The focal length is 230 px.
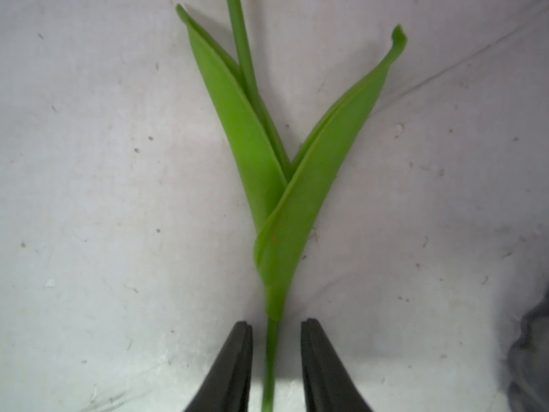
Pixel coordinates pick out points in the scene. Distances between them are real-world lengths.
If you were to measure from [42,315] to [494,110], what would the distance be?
207 millimetres

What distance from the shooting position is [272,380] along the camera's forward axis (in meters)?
0.099

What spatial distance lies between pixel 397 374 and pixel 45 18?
0.202m

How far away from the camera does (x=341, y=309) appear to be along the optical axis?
9.9 centimetres

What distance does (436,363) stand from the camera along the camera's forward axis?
0.100m

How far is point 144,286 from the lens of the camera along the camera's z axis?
98 millimetres

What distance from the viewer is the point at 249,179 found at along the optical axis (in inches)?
3.54

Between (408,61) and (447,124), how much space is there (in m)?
0.030

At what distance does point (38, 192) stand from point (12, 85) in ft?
0.138

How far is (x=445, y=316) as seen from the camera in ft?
0.325

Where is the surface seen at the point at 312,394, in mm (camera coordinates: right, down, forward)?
(13, 59, 78)

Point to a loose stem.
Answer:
(281, 222)

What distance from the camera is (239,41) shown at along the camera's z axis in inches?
3.50

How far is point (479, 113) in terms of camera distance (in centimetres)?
9.6

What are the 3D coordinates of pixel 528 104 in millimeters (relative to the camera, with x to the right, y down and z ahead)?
(107, -40, 96)
